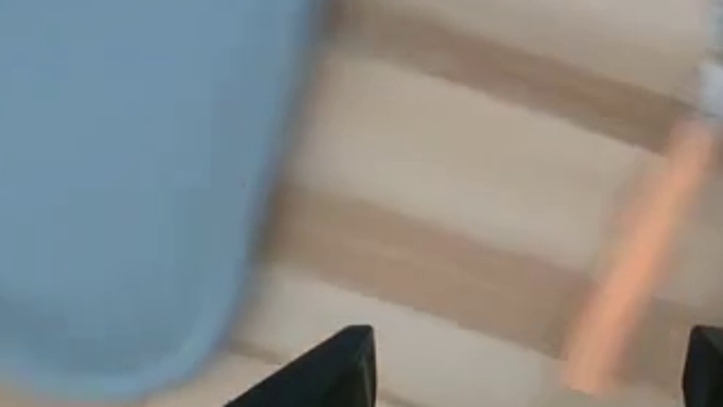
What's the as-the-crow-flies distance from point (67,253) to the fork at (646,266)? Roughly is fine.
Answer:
roughly 24 centimeters
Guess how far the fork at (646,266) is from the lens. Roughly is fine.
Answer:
roughly 27 centimeters
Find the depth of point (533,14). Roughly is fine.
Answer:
roughly 26 centimeters
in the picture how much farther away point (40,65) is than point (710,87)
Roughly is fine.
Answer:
roughly 6 centimeters
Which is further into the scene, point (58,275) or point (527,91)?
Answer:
point (58,275)
